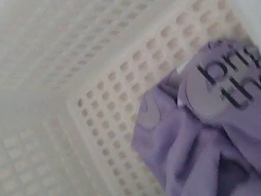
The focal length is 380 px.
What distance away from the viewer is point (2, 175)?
0.965ft

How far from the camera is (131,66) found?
29.7cm

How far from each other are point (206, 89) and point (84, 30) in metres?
0.095

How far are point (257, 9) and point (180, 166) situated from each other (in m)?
0.127

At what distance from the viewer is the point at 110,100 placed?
0.319m

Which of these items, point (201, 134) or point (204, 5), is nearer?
point (201, 134)

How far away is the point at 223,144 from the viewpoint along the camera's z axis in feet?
0.649

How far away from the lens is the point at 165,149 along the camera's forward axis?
242 millimetres

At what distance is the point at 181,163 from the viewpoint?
0.724 feet

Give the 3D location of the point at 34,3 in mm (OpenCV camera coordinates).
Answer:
(-52, -52, 212)

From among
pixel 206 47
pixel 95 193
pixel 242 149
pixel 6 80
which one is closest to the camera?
pixel 242 149

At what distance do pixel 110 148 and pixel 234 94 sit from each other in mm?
155

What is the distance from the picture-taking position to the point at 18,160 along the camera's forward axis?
0.305 meters

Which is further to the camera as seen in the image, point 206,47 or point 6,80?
point 6,80

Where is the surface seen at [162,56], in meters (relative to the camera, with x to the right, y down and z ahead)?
(0.023, -0.030, 0.276)

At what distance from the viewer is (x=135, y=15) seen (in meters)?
0.262

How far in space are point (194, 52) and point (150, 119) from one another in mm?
54

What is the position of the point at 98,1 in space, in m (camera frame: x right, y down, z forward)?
(-0.019, -0.058, 0.231)

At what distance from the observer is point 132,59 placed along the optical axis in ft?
0.965

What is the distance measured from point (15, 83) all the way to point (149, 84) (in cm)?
9.9

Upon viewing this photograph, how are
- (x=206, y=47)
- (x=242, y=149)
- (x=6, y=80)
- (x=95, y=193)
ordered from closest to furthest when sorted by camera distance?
(x=242, y=149)
(x=206, y=47)
(x=6, y=80)
(x=95, y=193)

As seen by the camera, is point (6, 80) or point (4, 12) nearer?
point (4, 12)

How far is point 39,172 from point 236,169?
0.173 m
